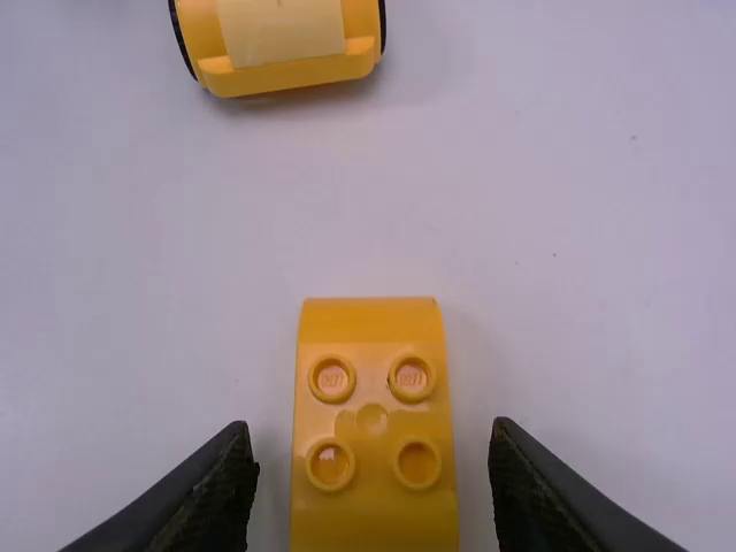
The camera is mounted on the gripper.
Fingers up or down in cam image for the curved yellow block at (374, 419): up
